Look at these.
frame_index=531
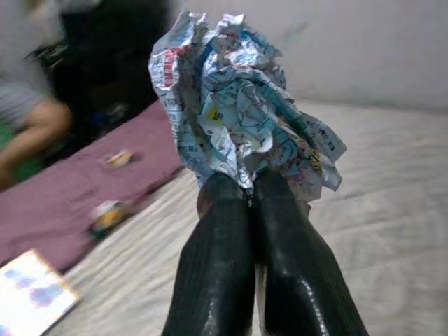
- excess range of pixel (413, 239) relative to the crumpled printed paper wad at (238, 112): 51.9cm
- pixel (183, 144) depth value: 10.6cm
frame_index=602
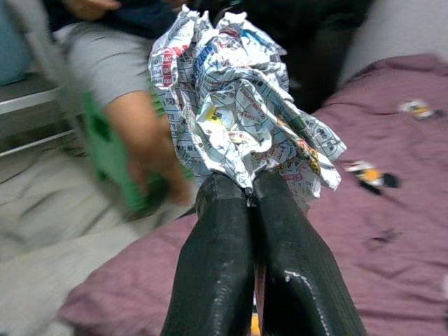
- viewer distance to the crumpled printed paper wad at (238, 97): 10.5cm
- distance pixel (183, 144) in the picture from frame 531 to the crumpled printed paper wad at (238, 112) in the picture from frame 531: 2.4cm
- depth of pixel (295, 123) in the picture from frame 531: 11.5cm
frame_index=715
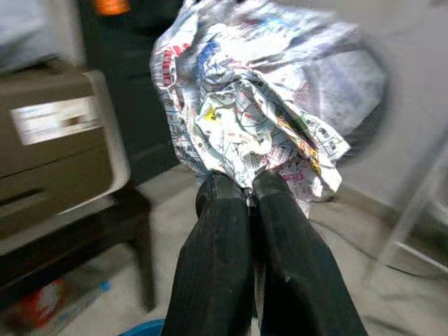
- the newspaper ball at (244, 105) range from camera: 10.0cm
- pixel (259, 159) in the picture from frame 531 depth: 10.2cm
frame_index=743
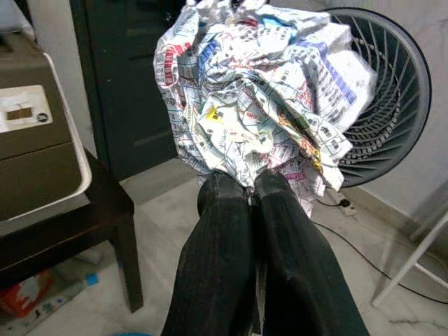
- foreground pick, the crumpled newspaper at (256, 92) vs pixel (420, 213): The crumpled newspaper at (256, 92)
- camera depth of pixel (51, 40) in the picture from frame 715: 48.9cm
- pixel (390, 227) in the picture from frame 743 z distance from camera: 108.7cm
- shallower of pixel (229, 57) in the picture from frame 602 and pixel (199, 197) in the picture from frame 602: Pixel (199, 197) in the picture from frame 602
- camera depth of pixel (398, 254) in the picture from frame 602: 47.0cm
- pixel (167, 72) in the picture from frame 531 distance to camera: 10.7cm
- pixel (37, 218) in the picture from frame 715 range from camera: 43.3cm
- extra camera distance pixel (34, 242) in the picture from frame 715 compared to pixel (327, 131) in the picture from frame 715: 41.6cm
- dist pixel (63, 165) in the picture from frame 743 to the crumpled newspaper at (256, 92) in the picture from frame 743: 38.7cm
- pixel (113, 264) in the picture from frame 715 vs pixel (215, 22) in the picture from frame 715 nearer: Pixel (215, 22) in the picture from frame 715
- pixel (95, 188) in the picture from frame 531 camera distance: 80.8cm
